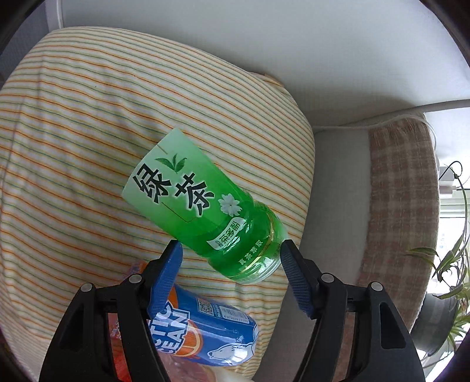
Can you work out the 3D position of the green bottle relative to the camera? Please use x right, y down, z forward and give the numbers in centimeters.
(-3.2, -0.5, 9.9)
